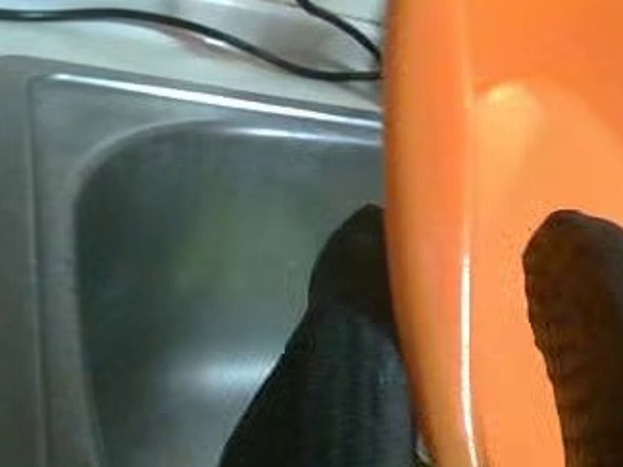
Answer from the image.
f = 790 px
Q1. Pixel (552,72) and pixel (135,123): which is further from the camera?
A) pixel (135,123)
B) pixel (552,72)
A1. A

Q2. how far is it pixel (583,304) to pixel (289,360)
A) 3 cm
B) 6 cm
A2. A

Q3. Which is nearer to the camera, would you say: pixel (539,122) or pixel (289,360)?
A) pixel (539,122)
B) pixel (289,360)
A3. B

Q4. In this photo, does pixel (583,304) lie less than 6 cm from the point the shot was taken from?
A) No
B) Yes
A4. A

